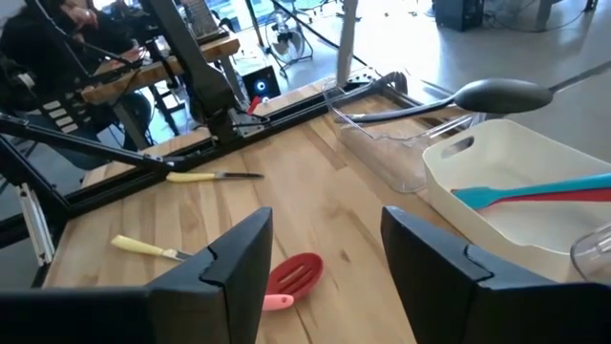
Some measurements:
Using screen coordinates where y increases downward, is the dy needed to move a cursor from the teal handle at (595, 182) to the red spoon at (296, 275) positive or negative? positive
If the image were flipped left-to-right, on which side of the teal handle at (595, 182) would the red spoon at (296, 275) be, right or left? right
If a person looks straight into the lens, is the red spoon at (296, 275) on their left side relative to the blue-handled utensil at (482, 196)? no
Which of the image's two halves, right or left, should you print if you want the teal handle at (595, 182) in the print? right
